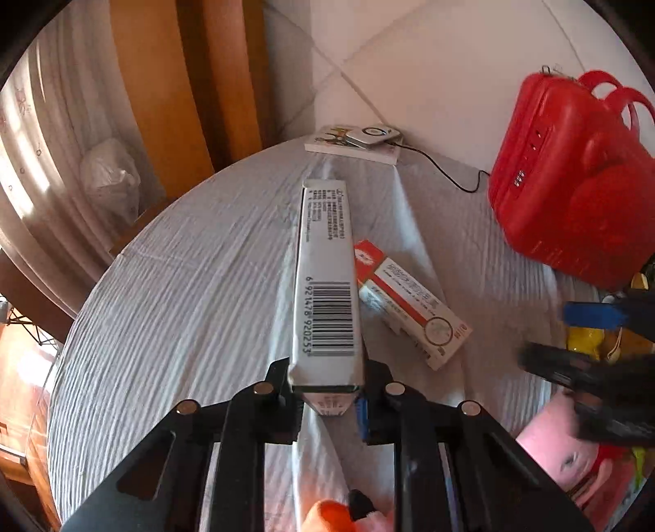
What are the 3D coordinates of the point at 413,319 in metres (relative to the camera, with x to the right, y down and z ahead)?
(0.068, 0.034, 0.187)

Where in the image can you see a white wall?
[430, 69]

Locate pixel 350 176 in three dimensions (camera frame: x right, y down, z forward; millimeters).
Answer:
(35, -141, 337)

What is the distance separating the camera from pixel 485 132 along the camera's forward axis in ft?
1.041

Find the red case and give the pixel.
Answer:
[573,183]

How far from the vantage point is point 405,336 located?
0.199 meters

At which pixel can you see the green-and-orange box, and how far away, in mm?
(325, 286), 89 mm

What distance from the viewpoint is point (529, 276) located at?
0.776ft

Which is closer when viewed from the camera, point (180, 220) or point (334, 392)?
point (334, 392)

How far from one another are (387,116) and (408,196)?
7.99 inches

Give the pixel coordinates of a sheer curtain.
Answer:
[45,135]

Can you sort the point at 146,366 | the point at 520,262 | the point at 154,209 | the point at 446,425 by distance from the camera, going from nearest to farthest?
1. the point at 446,425
2. the point at 146,366
3. the point at 520,262
4. the point at 154,209

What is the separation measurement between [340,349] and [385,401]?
0.082 ft

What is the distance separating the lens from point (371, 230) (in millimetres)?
274

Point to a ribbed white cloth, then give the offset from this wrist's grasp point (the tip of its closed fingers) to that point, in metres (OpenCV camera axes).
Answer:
(184, 295), offset (-0.147, -0.014, 0.103)

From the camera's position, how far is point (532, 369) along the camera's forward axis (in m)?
0.168

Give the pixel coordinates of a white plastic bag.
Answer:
(110, 179)

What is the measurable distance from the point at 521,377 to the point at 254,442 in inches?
9.41

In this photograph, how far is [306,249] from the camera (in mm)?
99

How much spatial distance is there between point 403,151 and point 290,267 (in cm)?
29.6

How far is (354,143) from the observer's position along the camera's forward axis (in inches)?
14.83

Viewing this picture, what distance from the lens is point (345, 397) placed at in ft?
0.260

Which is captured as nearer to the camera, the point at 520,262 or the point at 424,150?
the point at 520,262
